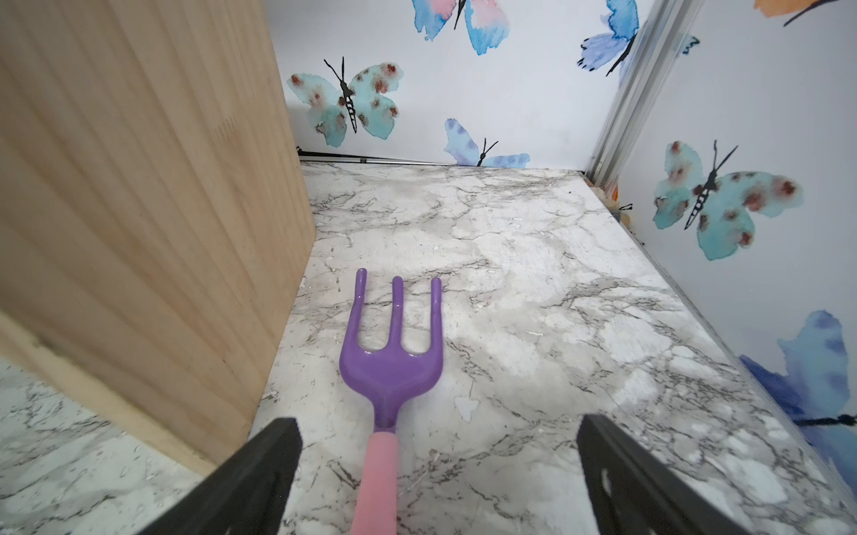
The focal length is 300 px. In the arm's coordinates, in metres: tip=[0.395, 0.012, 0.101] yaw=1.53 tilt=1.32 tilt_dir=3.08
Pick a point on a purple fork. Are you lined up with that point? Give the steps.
Purple fork: pixel (391, 376)
Where the gripper would land if lowered straight down: (425, 515)
Offset right in the image ≈ -0.025 m
Offset up in the image ≈ 0.063 m
Image right, in the arm's axes = (cos(yaw), sin(yaw)) = (cos(1.53), sin(1.53)) = (0.041, 0.999)
Image up, in the arm's axes = (-sin(yaw), cos(yaw)) = (-0.999, 0.041)
Move = offset right × image right + offset up × image up = -0.025 × (0.041, 0.999) + 0.063 × (-0.999, 0.041) = (-0.064, -0.022) m
Target = tip + move = (0.395, 0.012) + (-0.064, -0.022) = (0.331, -0.010) m
Length of the move = √((-0.064)² + (-0.022)²) = 0.068 m
Lined up (within 0.02 m)? 0.068 ≥ 0.02, so no
